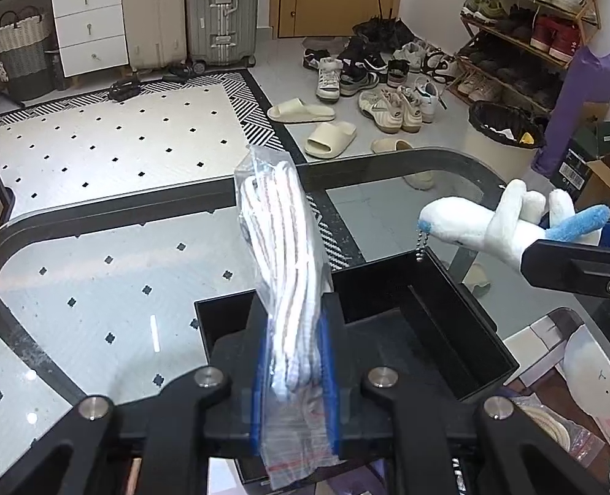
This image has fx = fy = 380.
Q: Locate the toy with one point. (Use "not visible" if it's out of view.)
A: [484, 222]
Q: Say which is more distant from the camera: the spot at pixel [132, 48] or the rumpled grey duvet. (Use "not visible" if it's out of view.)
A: not visible
Q: Which is at a greater distance from the camera, the spot at pixel [100, 80] or the open black box @ [429, 333]? (Use "not visible" if it's out of view.)
A: It's the spot at pixel [100, 80].
Q: Is the spot at pixel [335, 44] more than 3.2 m from where the picture was taken? Answer yes or no.
A: No.
Q: I need the actual distance from the shoe rack @ [527, 8] to the spot at pixel [283, 333], not the on-screen one. (Unit: meters)
(Use "not visible" if it's out of view.)
A: That's roughly 1.85 m.
